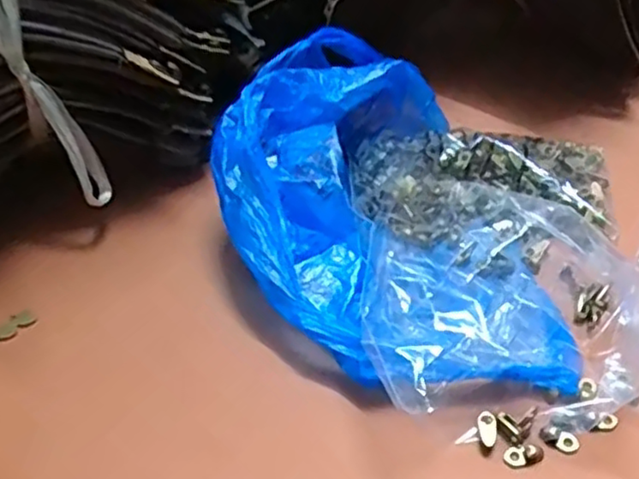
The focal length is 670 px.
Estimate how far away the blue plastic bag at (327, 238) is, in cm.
36.7
